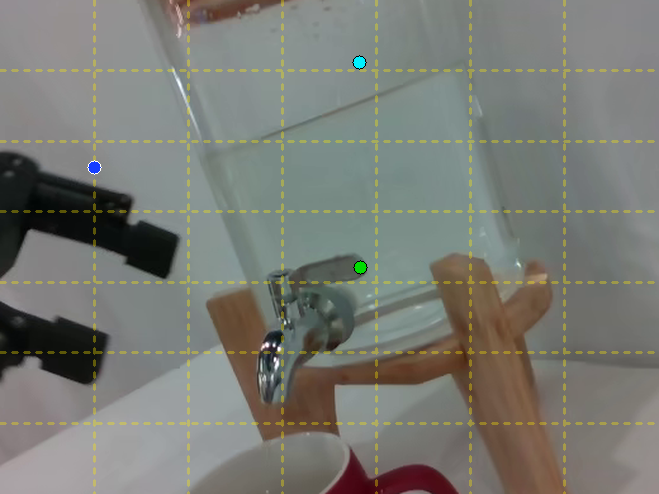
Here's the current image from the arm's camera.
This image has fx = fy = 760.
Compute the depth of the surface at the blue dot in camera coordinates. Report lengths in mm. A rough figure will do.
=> About 951 millimetres from the camera.
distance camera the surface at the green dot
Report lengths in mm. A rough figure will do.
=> Somewhere near 318 millimetres.
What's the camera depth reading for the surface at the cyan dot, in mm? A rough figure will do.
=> 364 millimetres, roughly.
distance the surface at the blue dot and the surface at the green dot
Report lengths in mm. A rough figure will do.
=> It comes to 707 millimetres.
